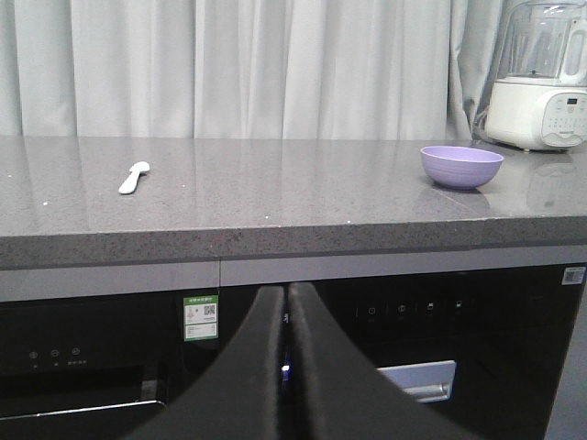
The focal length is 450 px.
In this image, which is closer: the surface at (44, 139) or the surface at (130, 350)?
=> The surface at (130, 350) sits closer.
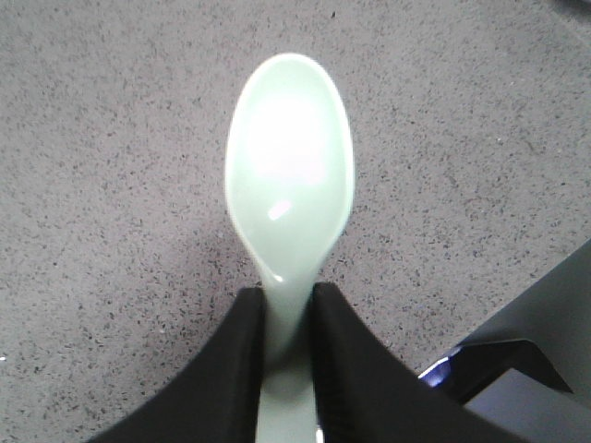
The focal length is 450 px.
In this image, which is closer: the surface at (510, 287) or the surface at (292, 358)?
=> The surface at (292, 358) sits closer.
